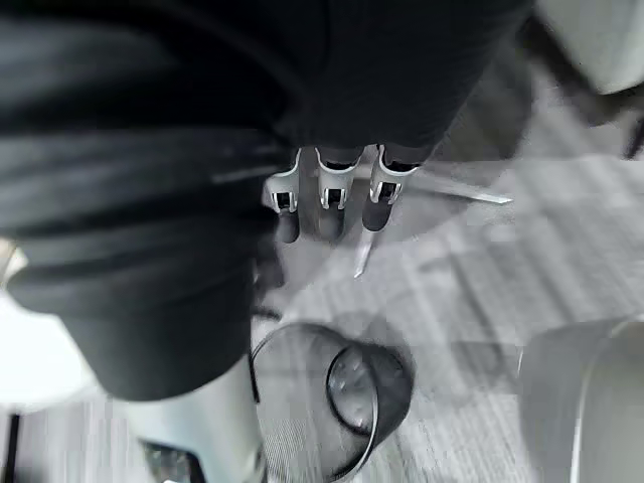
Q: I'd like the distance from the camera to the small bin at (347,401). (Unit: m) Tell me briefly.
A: 0.607 meters or so.
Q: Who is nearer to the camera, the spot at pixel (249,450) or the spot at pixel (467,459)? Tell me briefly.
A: The spot at pixel (249,450) is the nearer one.
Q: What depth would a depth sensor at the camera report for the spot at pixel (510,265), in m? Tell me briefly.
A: Depth: 0.530 meters.
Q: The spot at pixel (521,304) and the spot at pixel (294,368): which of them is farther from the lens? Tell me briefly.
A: The spot at pixel (294,368), by depth.
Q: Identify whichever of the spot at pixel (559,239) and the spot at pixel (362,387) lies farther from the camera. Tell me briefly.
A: The spot at pixel (362,387).
